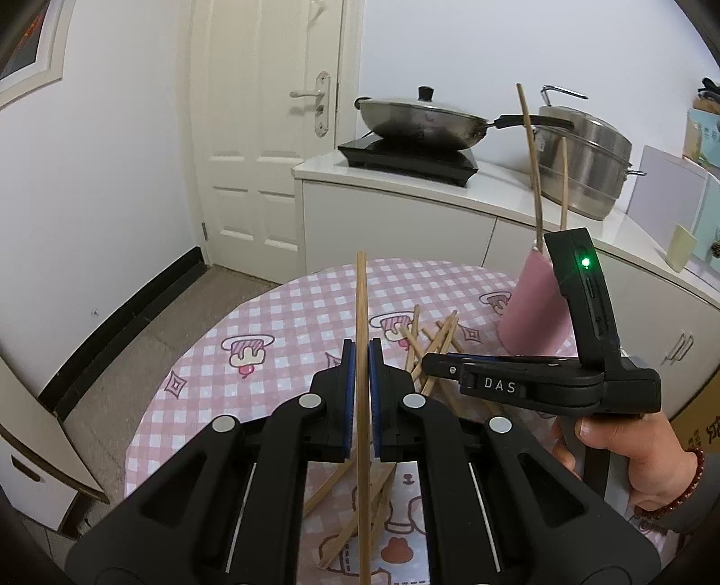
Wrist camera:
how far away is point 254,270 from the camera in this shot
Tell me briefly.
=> 1452 mm.
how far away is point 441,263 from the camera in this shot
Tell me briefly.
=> 388 mm.
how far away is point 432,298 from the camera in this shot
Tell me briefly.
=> 321 mm.
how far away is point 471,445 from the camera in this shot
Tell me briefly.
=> 62 mm.
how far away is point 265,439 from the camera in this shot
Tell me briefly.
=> 59 mm.
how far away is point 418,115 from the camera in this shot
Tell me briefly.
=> 478 mm.
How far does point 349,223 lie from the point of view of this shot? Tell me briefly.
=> Estimated at 540 mm.
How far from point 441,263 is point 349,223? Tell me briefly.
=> roughly 223 mm
